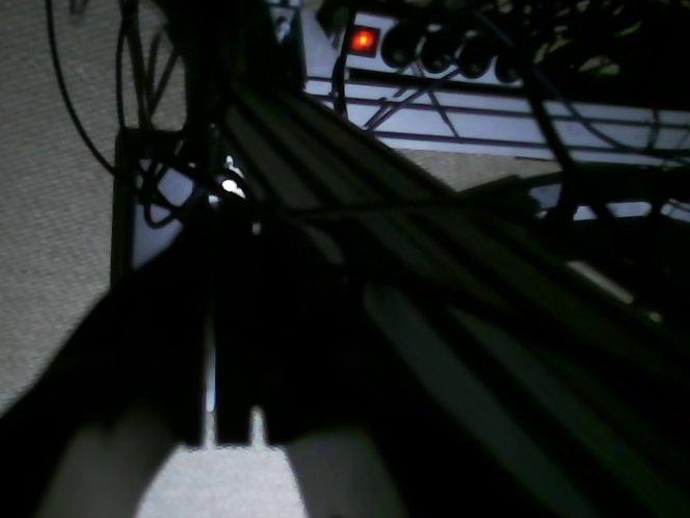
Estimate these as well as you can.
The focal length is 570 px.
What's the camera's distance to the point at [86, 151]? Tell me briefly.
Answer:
The point at [86, 151] sits about 61.3cm away.
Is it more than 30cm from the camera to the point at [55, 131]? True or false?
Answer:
True.
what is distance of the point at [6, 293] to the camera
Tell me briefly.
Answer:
63.9cm, roughly.
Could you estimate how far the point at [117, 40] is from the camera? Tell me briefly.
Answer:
Close to 58.3cm.
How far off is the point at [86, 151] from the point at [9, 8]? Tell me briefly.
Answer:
Best guess: 15.9cm.
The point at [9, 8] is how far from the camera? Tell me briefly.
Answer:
53.7cm from the camera.
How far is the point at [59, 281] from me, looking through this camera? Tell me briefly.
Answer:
Its depth is about 65.7cm.
